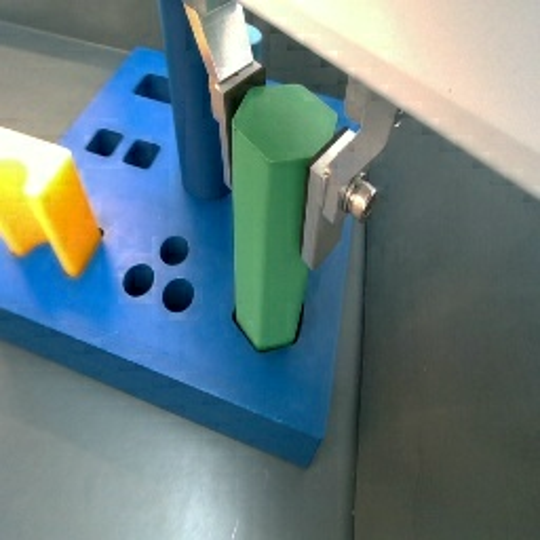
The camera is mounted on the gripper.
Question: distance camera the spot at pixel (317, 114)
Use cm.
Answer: Close to 12 centimetres.

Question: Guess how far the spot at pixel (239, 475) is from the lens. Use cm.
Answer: It's 20 centimetres away.

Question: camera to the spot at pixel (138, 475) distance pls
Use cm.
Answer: About 20 centimetres from the camera.

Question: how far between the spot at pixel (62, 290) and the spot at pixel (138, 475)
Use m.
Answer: Roughly 0.10 metres in a straight line.

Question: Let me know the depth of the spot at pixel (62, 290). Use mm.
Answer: It's roughly 197 millimetres from the lens.

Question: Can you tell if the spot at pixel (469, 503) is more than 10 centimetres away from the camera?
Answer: Yes

